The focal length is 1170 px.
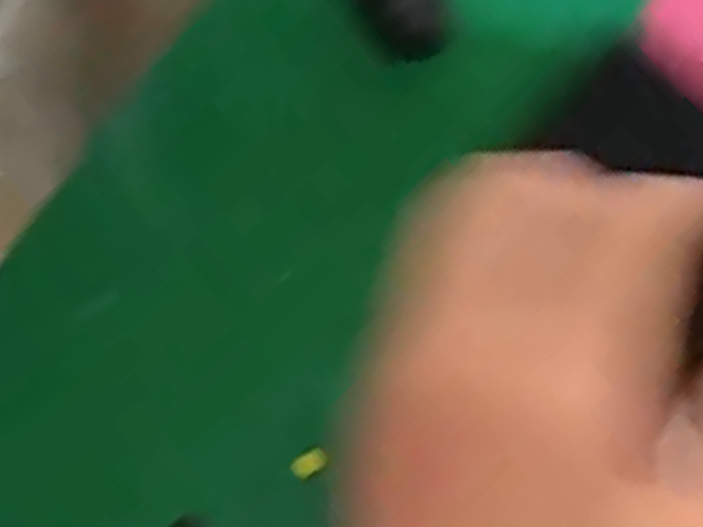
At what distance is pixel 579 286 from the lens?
0.740 ft

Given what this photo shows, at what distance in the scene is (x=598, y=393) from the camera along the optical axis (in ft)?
0.722

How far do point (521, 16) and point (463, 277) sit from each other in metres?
0.437

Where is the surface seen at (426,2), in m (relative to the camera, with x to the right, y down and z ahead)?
(0.028, -0.098, 0.436)

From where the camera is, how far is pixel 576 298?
0.225 m

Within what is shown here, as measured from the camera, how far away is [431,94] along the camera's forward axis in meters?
0.440

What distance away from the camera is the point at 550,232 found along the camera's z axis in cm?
23.3

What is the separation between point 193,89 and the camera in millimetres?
425

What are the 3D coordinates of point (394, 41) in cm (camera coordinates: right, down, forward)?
(1.6, -8.4, 44.3)

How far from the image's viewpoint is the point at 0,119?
0.970 m

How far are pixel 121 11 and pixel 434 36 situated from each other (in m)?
0.674

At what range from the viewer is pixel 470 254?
9.14 inches

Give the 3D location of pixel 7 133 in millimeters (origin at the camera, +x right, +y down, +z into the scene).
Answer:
(-284, -108, 977)

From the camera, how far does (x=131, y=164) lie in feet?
1.300

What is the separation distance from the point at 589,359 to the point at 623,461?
0.065 feet
